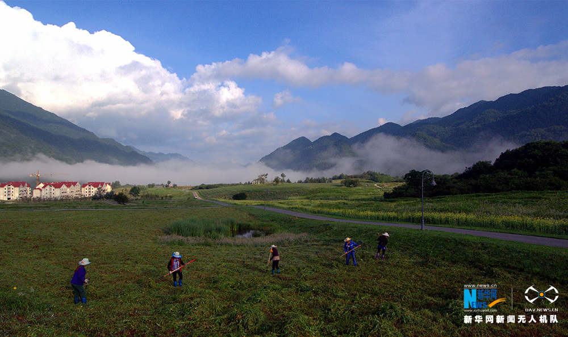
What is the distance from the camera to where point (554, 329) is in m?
8.30

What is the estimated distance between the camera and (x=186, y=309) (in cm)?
933

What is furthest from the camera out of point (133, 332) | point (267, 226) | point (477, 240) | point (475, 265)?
point (267, 226)

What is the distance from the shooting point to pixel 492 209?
3634 centimetres

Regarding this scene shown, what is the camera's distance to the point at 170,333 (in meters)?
8.07

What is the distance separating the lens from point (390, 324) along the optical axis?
8.09 metres

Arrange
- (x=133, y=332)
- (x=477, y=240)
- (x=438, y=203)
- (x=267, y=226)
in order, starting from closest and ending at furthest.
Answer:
(x=133, y=332) < (x=477, y=240) < (x=267, y=226) < (x=438, y=203)

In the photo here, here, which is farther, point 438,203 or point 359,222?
point 438,203

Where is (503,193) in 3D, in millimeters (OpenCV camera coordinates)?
(38042, 4380, 47219)

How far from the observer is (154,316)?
29.2 feet

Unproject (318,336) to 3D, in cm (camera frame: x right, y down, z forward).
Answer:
(96, 472, 763)

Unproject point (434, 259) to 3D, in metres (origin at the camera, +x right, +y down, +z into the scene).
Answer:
(9.42, 5.72, 17.09)

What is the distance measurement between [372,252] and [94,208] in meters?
63.6

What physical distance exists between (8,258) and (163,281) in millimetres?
11856

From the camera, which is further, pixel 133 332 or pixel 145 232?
pixel 145 232

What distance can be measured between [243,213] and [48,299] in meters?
45.6

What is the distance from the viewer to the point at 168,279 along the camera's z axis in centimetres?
1342

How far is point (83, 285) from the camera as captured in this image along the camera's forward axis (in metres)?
11.4

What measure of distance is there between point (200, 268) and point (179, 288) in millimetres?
3650

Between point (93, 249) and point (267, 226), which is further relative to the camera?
point (267, 226)

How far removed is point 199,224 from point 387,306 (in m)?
29.6

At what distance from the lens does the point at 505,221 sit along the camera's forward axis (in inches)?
1107

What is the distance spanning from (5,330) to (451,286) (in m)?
16.3
